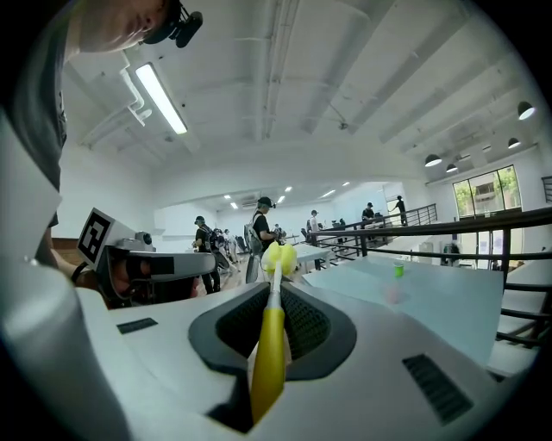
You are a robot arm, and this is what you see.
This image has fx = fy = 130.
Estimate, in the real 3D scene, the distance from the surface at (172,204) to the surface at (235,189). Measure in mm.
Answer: 1504
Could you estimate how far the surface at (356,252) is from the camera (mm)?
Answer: 3117
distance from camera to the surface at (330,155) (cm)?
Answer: 316.5
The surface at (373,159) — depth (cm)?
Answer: 338.0
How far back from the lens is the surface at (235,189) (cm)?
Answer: 270.2
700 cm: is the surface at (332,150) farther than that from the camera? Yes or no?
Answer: no
